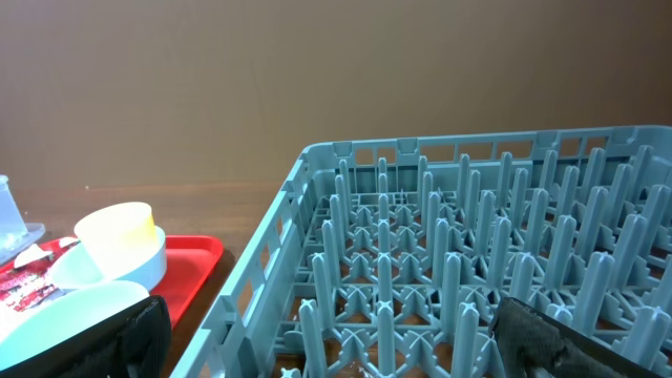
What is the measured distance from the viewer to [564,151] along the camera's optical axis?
46.1cm

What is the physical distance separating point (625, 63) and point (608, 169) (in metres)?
0.213

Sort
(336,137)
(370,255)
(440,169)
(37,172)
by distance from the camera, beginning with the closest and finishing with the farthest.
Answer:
(370,255) → (440,169) → (336,137) → (37,172)

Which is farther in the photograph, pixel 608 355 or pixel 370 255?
pixel 370 255

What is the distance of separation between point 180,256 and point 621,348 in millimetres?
467

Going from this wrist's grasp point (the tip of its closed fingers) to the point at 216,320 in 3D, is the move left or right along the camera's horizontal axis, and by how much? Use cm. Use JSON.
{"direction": "left", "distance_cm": 6.8}

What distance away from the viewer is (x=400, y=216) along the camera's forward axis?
0.436 m

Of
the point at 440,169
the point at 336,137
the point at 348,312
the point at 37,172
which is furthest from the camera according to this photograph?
the point at 37,172

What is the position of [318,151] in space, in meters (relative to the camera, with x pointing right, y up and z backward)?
(-0.020, 0.051, -0.488)

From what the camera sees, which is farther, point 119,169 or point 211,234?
point 119,169

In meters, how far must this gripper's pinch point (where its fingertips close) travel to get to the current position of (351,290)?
0.257

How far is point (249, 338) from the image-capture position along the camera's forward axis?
0.235m

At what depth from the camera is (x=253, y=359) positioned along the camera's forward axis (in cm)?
24.5

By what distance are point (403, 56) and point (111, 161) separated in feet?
1.981

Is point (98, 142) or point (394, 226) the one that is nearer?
point (394, 226)

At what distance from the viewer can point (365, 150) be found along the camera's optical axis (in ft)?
1.597

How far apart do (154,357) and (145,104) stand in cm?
65.6

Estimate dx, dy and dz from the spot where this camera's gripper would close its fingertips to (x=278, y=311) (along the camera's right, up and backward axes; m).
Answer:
(-0.048, -0.076, -0.210)

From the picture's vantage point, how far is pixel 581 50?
0.525 meters

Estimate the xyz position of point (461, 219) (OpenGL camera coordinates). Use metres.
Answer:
(0.167, -0.042, -0.442)

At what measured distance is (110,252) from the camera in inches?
13.86

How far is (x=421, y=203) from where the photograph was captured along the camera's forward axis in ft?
1.436

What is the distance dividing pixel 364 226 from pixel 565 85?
41.4 centimetres

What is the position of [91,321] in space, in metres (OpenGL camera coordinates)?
(-0.235, -0.131, -0.328)

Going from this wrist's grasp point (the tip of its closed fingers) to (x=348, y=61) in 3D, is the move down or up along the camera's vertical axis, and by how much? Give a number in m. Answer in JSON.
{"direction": "up", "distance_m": 0.245}

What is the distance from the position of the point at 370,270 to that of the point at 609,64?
0.509m

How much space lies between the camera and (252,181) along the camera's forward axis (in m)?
0.663
